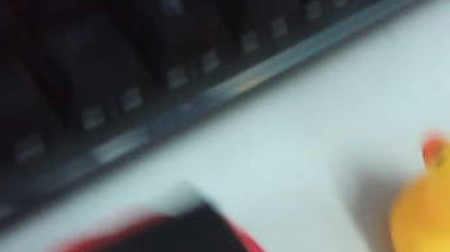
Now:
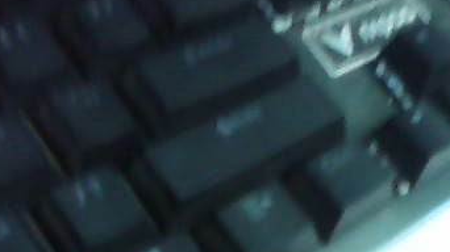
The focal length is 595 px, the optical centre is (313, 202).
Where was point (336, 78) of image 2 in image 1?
out of view
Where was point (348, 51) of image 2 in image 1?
out of view
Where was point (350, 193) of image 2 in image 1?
out of view
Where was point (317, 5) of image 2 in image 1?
out of view
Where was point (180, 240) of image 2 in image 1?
out of view
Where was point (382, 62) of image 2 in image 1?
out of view
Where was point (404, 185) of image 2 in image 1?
out of view
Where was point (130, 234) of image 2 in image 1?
out of view
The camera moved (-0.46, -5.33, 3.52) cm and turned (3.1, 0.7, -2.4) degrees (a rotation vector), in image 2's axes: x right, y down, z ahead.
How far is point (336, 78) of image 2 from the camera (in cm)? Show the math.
In image 1: out of view, so can't triangulate
Estimated depth ≈ 15.5 cm
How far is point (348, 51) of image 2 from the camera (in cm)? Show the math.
In image 1: out of view, so can't triangulate
Estimated depth ≈ 16.0 cm
